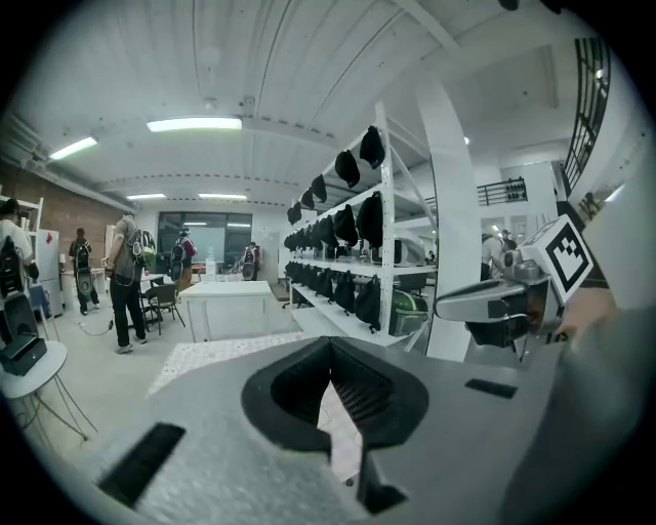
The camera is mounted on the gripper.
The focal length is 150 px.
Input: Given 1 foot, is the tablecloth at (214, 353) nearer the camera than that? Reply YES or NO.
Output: NO
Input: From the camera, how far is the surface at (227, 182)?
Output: 9.3 feet
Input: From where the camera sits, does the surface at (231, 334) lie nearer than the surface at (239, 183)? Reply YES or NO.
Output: YES
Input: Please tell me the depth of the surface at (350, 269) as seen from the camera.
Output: 3.0 feet
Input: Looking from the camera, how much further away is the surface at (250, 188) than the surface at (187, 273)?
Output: 2.1 feet
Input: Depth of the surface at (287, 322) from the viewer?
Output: 7.5 feet
